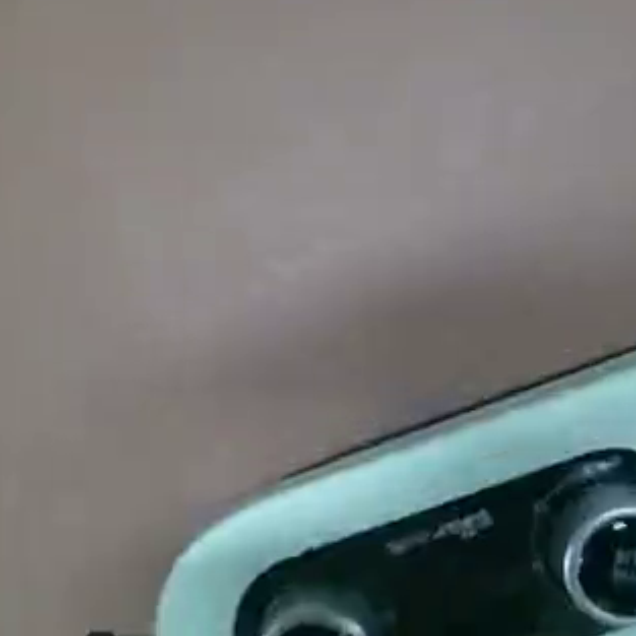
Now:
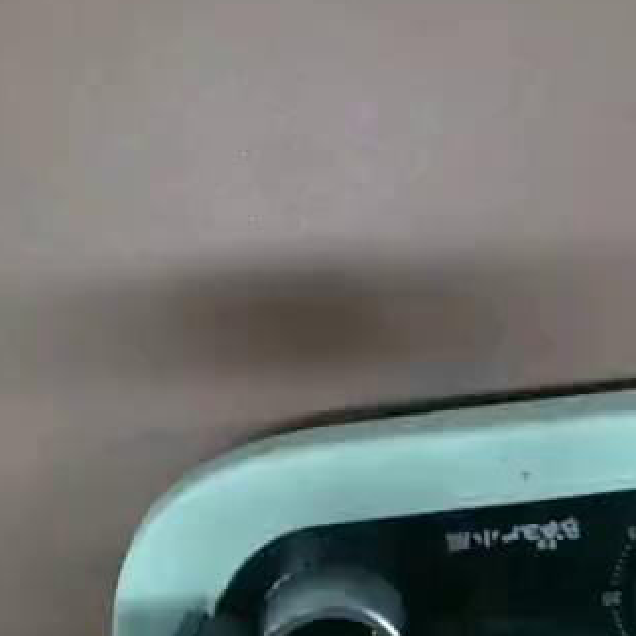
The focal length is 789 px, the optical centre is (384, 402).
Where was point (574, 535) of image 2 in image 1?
[487, 522]
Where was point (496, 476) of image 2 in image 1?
[413, 489]
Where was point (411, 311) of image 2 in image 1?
[353, 367]
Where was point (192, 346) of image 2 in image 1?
[192, 437]
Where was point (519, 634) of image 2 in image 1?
[469, 610]
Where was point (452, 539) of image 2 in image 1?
[393, 546]
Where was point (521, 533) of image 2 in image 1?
[446, 529]
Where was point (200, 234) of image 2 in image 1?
[175, 351]
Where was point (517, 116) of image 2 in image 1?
[393, 191]
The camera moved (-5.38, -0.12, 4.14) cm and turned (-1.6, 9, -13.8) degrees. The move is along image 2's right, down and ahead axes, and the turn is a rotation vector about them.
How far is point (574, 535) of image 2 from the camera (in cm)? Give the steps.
In image 1: (487, 522)
Lens distortion: small
Corrected for the turn = (487, 522) rotated by (1.6, -9, 13.8) degrees = (335, 505)
Disparity in x = 335 − 574 = -239 px
Pixels from centre = 335 − 384 = -49 px
Depth = (focal length × move right − pixels from centre × move ahead) / disparity = (789 × (-5.38) − (-49) × 4.14) / (-239) = (-4244.82 − (-202.86)) / (-239) = -4041.96 / (-239) = 16.9 cm
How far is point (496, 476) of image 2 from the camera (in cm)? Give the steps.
In image 1: (413, 489)
Lens distortion: small
Corrected for the turn = (413, 489) rotated by (1.6, -9, 13.8) degrees = (271, 457)
Disparity in x = 271 − 496 = -225 px
Pixels from centre = 271 − 384 = -113 px
Depth = (focal length × move right − pixels from centre × move ahead) / disparity = (789 × (-5.38) − (-113) × 4.14) / (-225) = (-4244.82 − (-467.82)) / (-225) = -3777 / (-225) = 16.8 cm
